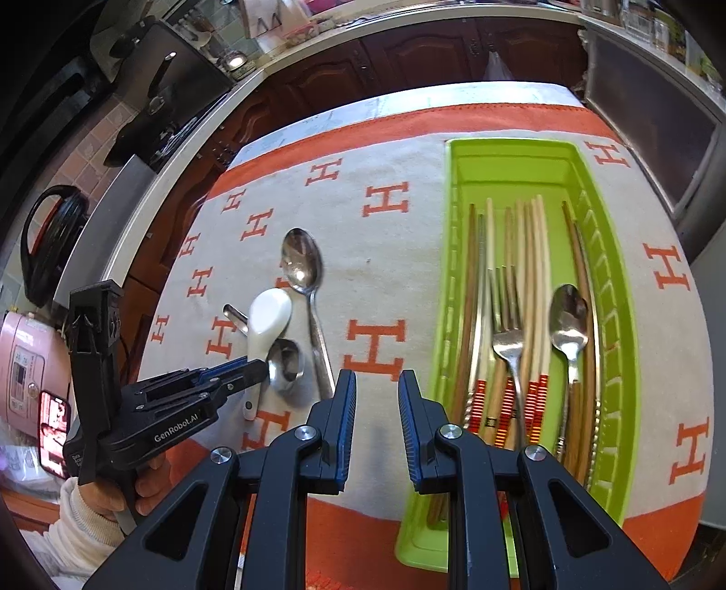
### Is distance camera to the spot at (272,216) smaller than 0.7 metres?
yes

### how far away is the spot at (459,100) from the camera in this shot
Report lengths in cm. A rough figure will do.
Looks like 31 centimetres.

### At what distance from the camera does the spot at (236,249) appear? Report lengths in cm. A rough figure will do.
It's about 32 centimetres away.

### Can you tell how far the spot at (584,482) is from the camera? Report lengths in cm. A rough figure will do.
The depth is 11 centimetres.

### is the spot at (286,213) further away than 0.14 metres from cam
yes

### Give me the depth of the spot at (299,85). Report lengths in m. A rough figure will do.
Somewhere near 0.72 metres.

